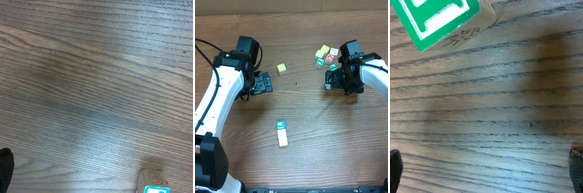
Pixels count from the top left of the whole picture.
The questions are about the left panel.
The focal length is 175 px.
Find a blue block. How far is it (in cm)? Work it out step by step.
Position in the image: (154, 184)
Edges: (138, 180), (166, 180)
Apparent size = 166 - 138 = 28 px
Real size: about 3.6 cm
Depth = focal length * real size / apparent size = 175 * 3.6 / 28 = 22.5 cm
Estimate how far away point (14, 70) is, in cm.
20.0
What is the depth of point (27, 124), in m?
0.220
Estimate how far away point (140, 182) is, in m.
0.229
